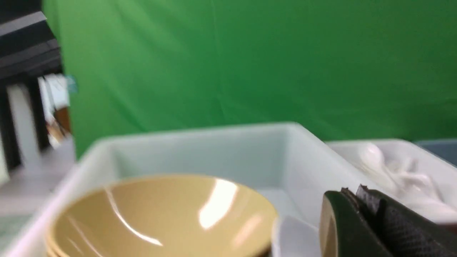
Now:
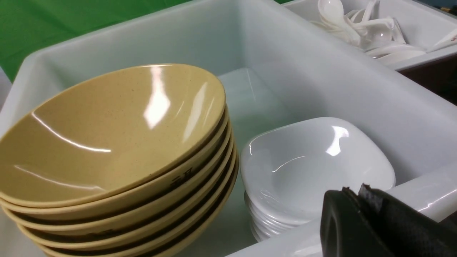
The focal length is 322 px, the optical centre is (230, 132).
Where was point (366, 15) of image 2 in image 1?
[403, 168]
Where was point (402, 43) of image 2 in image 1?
[437, 200]
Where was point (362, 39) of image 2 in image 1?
[399, 189]
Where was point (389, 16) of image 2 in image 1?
[425, 173]
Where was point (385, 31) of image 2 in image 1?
[421, 186]
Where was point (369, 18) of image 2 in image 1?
[406, 171]
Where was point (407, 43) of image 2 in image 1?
[442, 200]
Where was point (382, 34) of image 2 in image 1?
[418, 188]
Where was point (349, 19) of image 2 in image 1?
[387, 168]
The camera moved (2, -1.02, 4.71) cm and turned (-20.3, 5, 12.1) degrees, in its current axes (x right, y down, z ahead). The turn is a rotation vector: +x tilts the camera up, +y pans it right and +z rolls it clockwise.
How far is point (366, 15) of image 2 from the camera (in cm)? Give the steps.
Match in image 1: (403, 168)
Lens distortion: small
Without the rotation = (403, 168) rotated by (20.3, -5, -12.1) degrees = (366, 19)
Disparity in y = 19 - 15 = 4 px, too small to triangulate
Estimated depth ≈ 61.8 cm
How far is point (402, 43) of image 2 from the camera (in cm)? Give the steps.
Match in image 1: (437, 200)
Lens distortion: small
Without the rotation = (437, 200) rotated by (20.3, -5, -12.1) degrees = (399, 44)
Disparity in x = 399 - 402 = -3 px, too small to triangulate
Estimated depth ≈ 54.8 cm
